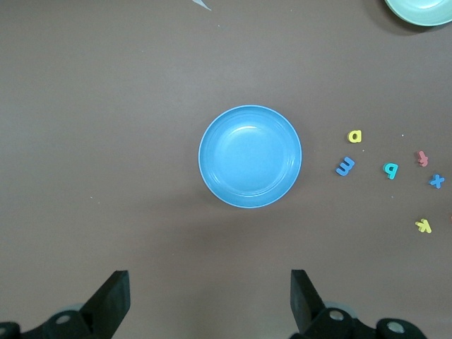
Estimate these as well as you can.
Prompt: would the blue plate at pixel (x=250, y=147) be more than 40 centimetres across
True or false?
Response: false

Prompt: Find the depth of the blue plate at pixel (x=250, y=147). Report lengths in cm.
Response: 53.6 centimetres

